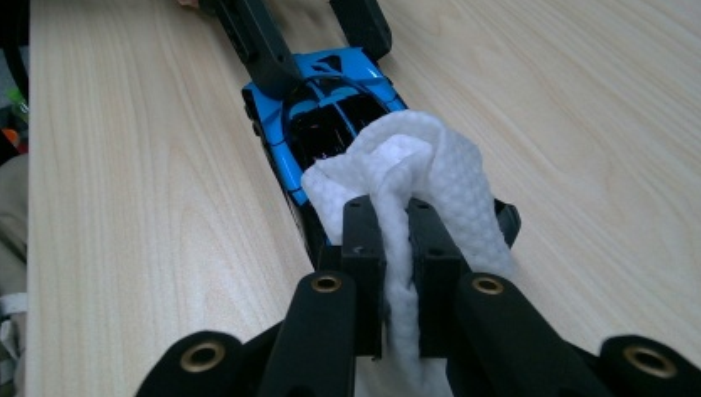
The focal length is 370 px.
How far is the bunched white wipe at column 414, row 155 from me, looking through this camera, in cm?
The estimated depth of the bunched white wipe at column 414, row 155 from the camera is 9.3 centimetres.

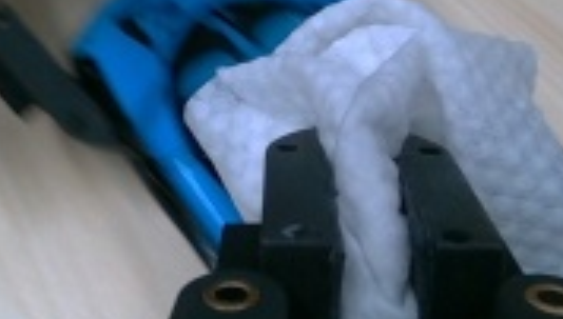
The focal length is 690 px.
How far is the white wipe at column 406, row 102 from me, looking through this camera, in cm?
The estimated depth of the white wipe at column 406, row 102 from the camera is 8.4 centimetres.

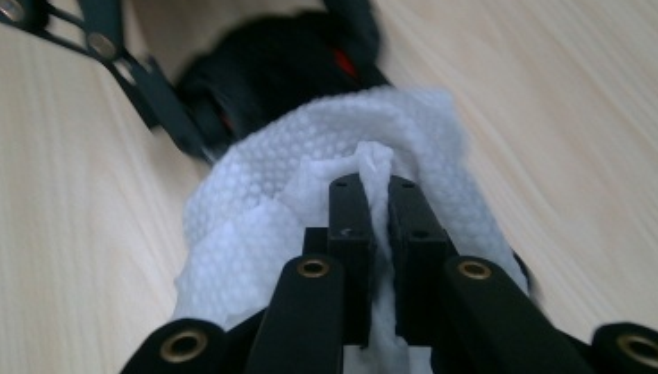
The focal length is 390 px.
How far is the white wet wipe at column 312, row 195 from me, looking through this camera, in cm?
The estimated depth of the white wet wipe at column 312, row 195 from the camera is 9.7 centimetres.

